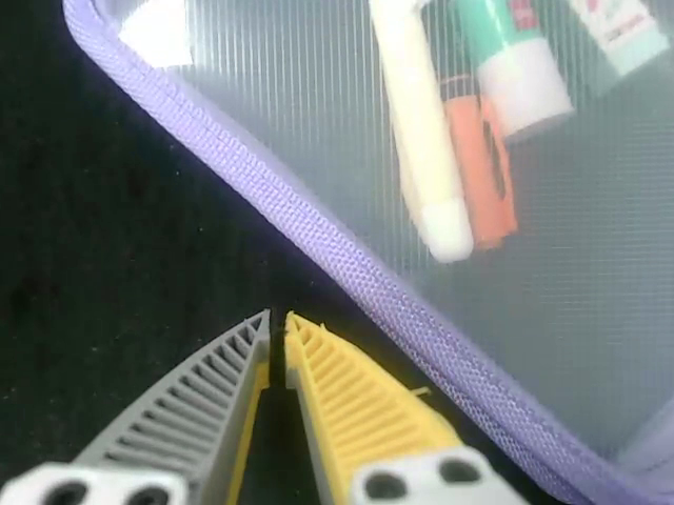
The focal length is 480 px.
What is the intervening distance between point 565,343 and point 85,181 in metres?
0.152

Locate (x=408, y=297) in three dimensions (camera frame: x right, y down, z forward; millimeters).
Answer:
(24, 15, 137)

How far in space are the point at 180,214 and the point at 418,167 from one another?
0.245 ft

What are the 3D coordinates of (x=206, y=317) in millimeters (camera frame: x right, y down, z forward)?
(-36, 21, 144)

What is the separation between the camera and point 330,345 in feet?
0.386

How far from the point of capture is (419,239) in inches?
5.69

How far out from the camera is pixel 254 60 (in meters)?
0.151

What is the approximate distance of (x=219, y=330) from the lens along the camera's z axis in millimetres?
144

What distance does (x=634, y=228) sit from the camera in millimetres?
144

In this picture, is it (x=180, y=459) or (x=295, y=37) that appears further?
(x=295, y=37)

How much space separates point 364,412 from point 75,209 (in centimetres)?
10.9

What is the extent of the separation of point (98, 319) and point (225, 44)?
0.094 metres

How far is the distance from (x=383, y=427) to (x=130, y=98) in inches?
4.98

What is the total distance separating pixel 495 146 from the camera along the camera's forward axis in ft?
0.481

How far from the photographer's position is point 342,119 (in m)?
0.149

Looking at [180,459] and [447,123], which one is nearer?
[180,459]

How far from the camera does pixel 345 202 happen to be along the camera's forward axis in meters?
0.146

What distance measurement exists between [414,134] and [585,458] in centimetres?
10.3

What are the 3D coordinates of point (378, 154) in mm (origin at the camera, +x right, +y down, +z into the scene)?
(16, -28, 147)

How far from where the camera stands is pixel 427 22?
151 millimetres
